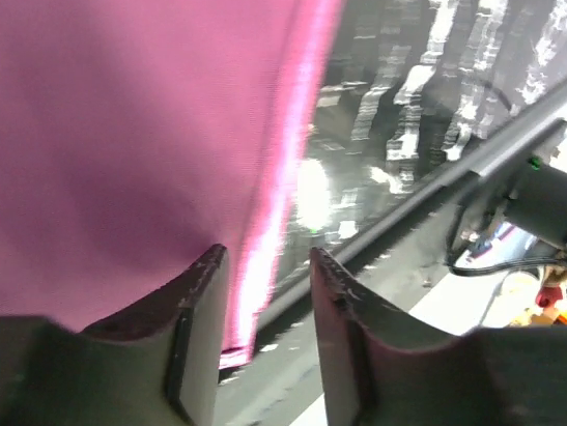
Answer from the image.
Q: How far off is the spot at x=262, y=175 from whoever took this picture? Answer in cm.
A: About 15.1 cm
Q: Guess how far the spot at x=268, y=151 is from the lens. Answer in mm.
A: About 146 mm
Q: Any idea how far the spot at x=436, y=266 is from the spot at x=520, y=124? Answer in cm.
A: About 14.0 cm
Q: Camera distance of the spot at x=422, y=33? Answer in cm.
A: About 17.8 cm
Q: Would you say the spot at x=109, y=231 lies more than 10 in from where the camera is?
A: No
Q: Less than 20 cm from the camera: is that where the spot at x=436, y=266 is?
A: No
